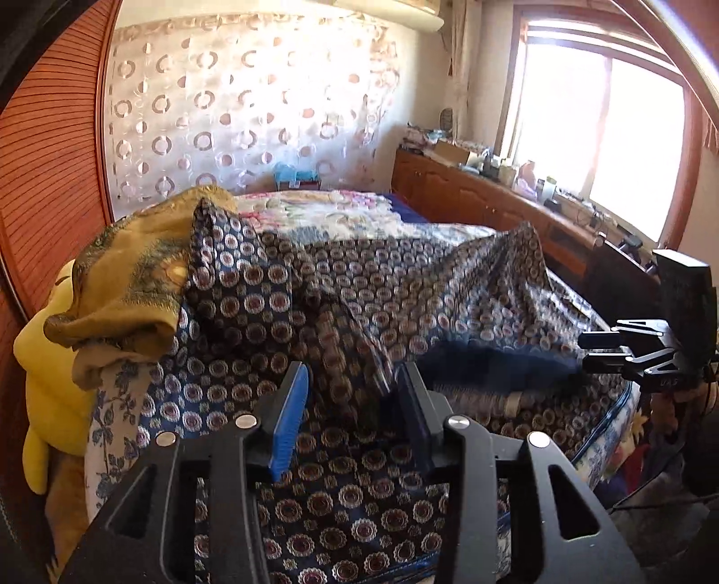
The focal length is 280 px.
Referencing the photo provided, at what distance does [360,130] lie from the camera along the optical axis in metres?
1.871

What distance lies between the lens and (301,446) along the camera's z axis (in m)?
0.157

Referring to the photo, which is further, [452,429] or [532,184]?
[532,184]

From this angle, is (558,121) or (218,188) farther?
(558,121)

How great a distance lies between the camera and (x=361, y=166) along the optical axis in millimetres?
2076

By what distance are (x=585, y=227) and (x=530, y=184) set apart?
17.60 inches

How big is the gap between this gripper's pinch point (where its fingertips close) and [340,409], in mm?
52

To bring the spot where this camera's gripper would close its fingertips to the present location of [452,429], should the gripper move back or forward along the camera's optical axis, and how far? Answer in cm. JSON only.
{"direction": "back", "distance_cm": 6.1}

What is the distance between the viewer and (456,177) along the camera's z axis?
1.645 meters

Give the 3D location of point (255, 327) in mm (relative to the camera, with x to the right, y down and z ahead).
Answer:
(-73, 18, 199)

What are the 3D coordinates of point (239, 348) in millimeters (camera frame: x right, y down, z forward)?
(-86, 34, 199)

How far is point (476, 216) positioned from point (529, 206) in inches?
15.43

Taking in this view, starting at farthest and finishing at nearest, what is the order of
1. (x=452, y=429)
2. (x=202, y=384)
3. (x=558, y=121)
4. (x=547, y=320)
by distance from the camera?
1. (x=558, y=121)
2. (x=547, y=320)
3. (x=202, y=384)
4. (x=452, y=429)

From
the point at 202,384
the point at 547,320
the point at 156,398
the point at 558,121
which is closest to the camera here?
the point at 156,398

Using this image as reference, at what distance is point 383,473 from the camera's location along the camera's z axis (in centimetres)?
14.9

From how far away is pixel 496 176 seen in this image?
1621 mm

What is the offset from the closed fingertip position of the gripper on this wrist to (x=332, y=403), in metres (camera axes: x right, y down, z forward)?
(-0.012, 0.030, 0.042)

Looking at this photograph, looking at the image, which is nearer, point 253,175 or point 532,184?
point 532,184

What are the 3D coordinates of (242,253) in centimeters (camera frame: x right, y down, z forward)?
(-11.0, -5.0, 26.1)

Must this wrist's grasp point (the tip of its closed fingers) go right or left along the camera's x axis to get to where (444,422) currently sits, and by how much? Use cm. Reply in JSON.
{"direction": "right", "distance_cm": 2.7}

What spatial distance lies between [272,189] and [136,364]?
78.65 inches

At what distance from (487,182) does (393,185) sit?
97.8 centimetres

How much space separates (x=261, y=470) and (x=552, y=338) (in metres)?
0.298

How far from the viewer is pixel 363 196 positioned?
4.830 feet

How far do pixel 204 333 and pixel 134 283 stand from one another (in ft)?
0.241

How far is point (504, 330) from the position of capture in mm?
263

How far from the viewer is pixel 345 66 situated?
148.9cm
